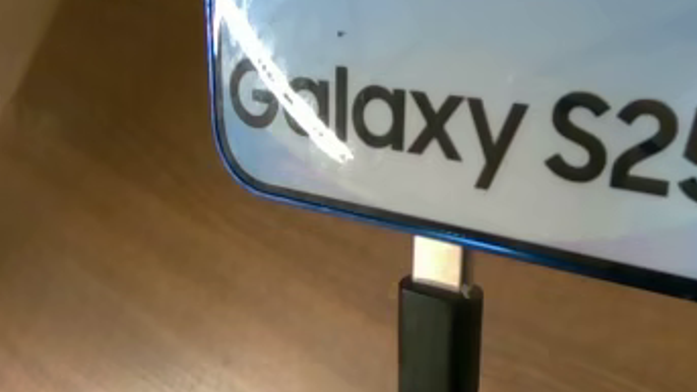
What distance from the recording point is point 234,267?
56.4cm

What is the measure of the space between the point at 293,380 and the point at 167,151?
26.2 cm

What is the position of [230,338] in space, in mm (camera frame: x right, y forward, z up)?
(-92, 546, -114)

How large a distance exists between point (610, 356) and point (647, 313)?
0.035m

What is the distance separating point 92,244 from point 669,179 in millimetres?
674

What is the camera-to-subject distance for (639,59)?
0.154 ft

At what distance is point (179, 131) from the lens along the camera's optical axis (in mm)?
645

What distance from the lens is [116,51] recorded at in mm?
729

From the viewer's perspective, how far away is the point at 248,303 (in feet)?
1.790

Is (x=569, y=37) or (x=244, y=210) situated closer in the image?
(x=569, y=37)

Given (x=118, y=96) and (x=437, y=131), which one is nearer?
(x=437, y=131)

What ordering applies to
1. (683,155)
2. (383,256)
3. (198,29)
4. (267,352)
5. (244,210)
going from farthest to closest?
(198,29) > (244,210) > (267,352) > (383,256) > (683,155)

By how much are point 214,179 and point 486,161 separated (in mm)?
562

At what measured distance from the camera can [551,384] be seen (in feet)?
1.311

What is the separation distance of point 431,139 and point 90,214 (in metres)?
0.670

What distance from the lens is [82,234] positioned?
677 mm

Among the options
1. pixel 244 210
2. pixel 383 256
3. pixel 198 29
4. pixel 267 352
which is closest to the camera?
pixel 383 256

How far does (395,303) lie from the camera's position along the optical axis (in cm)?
47.4

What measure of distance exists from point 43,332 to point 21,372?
0.044m

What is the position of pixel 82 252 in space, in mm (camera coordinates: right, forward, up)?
(-249, 669, -55)

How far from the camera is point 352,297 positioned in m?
0.495

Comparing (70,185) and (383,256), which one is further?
(70,185)

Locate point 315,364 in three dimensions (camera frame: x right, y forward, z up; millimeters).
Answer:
(-22, 496, -125)
